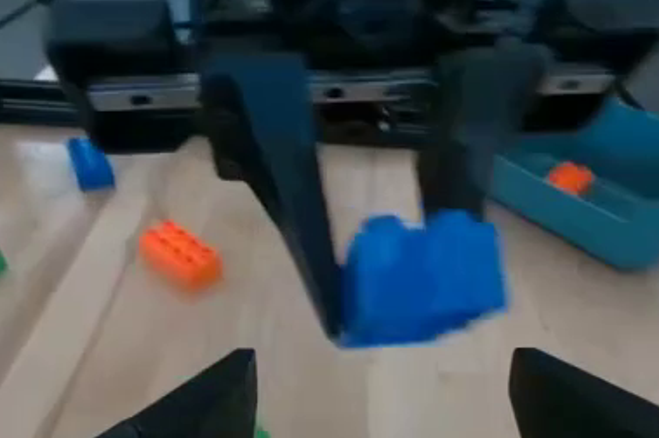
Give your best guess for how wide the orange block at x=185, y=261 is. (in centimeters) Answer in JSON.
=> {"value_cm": 3.6}
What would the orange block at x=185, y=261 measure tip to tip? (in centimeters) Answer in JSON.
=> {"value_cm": 6.9}
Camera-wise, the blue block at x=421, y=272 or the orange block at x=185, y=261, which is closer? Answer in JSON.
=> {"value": "blue block"}
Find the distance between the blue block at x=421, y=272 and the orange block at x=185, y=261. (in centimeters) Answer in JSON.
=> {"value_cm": 31.0}
